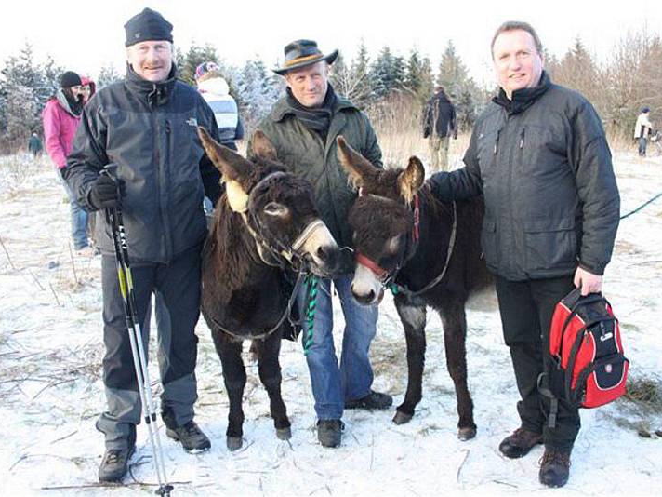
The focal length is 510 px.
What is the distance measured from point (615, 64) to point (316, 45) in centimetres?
2466

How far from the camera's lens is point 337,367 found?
11.1 ft

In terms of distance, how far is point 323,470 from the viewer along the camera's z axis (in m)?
3.00

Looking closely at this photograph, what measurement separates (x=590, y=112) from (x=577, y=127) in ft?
0.33

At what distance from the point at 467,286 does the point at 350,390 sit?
1138 millimetres

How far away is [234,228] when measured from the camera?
9.49ft

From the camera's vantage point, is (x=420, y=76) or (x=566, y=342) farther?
(x=420, y=76)

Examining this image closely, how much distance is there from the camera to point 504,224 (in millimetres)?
2798

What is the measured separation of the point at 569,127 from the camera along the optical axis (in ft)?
8.27

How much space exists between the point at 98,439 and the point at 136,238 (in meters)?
1.42

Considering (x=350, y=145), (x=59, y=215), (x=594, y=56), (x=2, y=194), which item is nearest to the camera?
(x=350, y=145)

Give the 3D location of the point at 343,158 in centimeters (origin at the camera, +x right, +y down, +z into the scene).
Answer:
(7, -52, 296)

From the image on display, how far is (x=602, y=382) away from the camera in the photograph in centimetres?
256

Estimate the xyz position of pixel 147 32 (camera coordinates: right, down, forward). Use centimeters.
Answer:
(-95, -112, 266)

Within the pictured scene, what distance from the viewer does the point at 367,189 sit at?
9.76ft

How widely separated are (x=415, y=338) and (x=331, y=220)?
3.48ft

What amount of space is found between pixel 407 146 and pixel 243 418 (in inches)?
378

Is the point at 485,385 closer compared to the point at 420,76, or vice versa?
the point at 485,385

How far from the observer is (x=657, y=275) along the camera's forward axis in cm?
610

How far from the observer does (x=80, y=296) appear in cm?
578

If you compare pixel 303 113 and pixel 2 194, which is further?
pixel 2 194

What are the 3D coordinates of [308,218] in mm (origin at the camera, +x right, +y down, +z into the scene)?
(-114, -152, 2568)

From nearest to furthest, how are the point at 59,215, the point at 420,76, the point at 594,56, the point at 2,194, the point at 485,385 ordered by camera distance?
the point at 485,385
the point at 59,215
the point at 2,194
the point at 594,56
the point at 420,76
